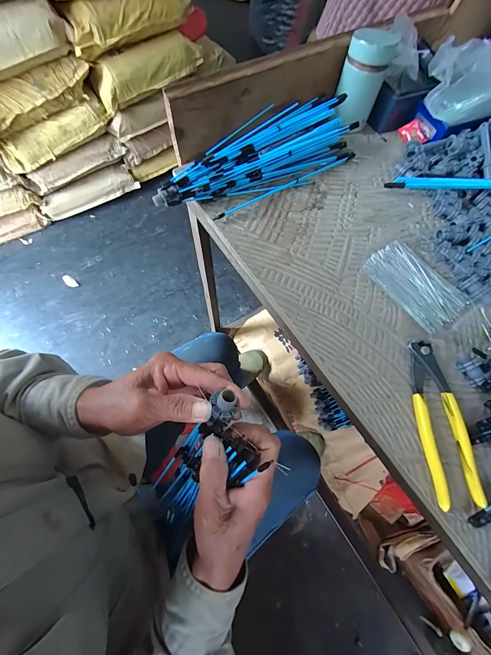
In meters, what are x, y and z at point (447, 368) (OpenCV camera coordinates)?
(0.232, 0.047, 0.335)

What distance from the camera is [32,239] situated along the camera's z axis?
1.262m

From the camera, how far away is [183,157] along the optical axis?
1.461 feet

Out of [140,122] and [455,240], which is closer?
[455,240]

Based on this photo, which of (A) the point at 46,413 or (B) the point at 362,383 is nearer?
(A) the point at 46,413

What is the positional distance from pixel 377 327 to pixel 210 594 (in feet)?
1.012

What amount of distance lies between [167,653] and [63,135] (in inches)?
55.82

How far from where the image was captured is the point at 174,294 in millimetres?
1208

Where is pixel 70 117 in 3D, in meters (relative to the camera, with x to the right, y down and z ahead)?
(-0.626, -0.752, 1.044)

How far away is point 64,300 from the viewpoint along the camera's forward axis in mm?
1171

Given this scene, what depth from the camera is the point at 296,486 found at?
0.445m

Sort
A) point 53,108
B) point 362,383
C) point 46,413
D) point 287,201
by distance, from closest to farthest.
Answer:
point 46,413 → point 362,383 → point 287,201 → point 53,108

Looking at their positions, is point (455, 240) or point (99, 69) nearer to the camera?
point (455, 240)

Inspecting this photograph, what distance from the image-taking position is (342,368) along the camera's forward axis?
33.2cm

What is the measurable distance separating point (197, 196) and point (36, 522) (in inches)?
15.07

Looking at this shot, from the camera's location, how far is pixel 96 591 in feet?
0.720

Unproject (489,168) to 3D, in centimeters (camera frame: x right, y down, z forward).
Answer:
(35.8, -23.3, 42.7)

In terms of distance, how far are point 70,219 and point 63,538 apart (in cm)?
142.0

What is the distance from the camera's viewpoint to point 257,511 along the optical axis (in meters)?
0.230

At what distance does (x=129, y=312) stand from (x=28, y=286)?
0.438 meters

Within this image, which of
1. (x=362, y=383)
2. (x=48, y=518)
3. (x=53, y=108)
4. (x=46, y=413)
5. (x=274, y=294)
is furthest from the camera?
(x=53, y=108)

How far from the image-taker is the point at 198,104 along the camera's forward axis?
390 millimetres

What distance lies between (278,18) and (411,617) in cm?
264.6
